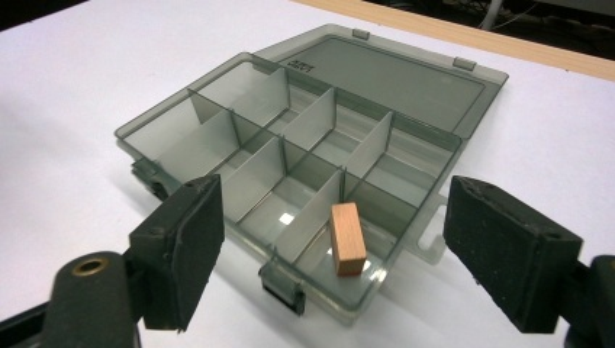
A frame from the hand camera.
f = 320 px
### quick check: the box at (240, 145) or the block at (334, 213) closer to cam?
It's the block.

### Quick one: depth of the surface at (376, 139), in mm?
Somewhere near 214 mm.

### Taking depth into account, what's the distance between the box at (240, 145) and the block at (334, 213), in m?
0.107 m

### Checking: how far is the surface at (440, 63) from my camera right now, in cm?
Somewhere near 31.5 cm.

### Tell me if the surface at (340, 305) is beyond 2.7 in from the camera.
Yep.

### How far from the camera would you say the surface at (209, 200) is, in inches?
3.2 in from the camera.

